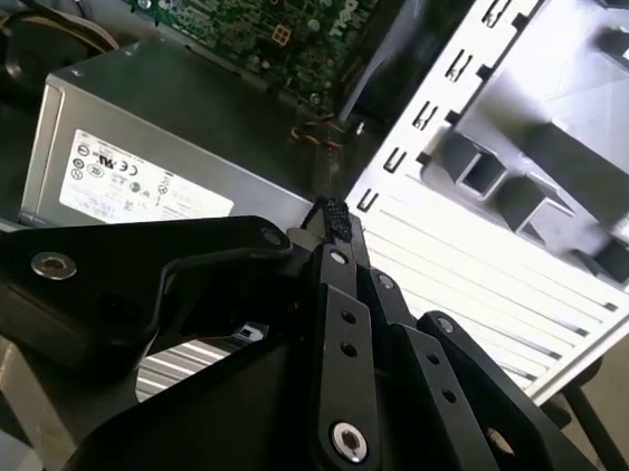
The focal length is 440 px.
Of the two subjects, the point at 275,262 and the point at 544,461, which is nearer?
the point at 544,461

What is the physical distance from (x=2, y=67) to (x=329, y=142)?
9.93 inches

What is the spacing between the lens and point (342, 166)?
260 mm

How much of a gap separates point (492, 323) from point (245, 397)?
0.442 metres

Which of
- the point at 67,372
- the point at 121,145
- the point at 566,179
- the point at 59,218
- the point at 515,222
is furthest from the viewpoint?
the point at 515,222

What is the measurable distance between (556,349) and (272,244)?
0.480m

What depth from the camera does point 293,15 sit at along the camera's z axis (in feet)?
1.001

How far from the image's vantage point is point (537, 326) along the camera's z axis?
18.19 inches

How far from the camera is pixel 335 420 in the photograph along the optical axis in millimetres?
64

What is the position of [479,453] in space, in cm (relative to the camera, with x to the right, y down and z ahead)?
(2.7, 3.5, 7.0)

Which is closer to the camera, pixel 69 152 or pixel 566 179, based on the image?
pixel 69 152

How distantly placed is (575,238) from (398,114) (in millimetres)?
300

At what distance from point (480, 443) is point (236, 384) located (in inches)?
1.66

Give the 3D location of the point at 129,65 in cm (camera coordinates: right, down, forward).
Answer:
(-10.1, -9.3, 24.1)

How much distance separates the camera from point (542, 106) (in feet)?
1.113

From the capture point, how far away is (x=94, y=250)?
0.256 ft

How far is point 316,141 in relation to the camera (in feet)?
0.926

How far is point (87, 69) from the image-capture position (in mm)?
212

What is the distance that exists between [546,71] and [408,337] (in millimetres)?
313

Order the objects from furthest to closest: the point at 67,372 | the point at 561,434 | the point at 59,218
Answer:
the point at 59,218, the point at 561,434, the point at 67,372

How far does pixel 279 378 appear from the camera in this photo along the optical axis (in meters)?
0.077

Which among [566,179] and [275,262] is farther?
[566,179]

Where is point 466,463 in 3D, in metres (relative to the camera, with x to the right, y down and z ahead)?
(0.023, 0.035, 0.066)
